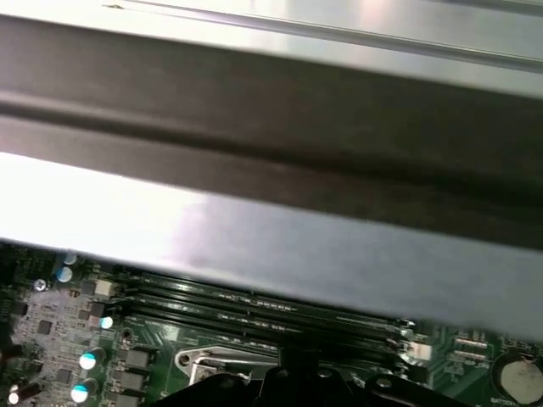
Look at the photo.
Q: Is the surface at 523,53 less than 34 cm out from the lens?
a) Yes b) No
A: a
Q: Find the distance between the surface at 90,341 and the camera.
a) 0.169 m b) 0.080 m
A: a
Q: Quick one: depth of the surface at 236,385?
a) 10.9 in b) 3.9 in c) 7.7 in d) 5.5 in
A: b
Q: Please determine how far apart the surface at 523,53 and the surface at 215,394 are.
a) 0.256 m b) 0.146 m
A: a
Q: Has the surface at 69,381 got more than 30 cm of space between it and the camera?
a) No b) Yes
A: a
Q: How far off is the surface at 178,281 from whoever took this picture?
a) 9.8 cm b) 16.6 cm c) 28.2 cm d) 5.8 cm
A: b
